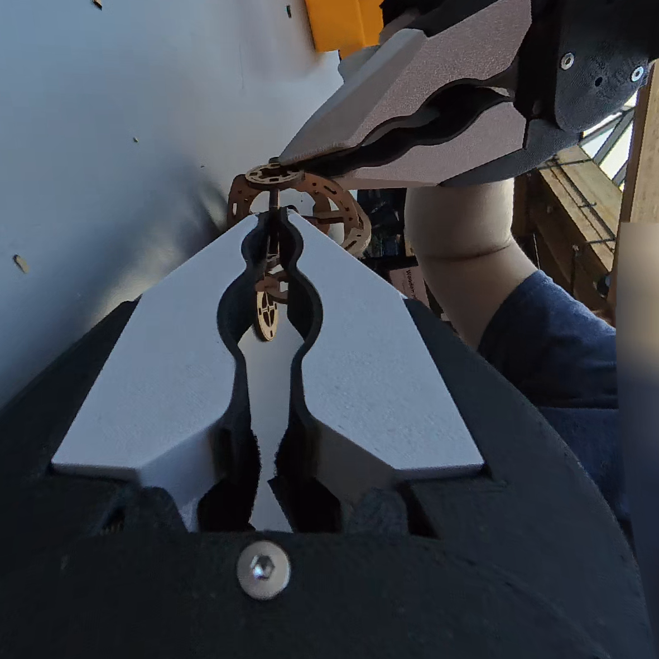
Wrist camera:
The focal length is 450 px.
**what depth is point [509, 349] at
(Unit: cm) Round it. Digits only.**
46

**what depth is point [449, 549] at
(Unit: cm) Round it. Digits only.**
6

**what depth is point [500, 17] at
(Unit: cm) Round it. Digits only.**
15

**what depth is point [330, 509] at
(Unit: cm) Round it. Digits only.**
22

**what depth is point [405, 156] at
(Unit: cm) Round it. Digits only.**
17

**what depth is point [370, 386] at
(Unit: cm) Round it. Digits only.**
8

